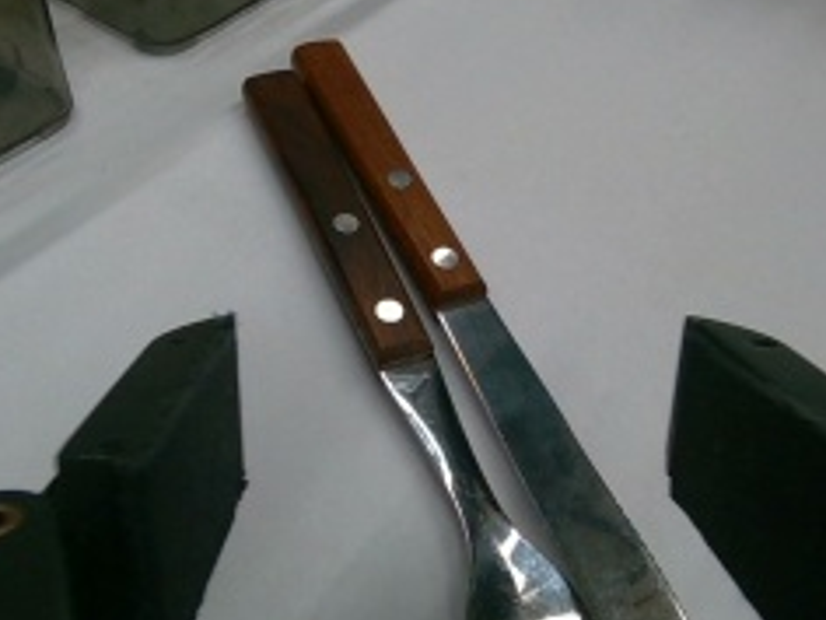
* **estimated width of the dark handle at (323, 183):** 0.014 m
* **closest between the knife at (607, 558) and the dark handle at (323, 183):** the knife
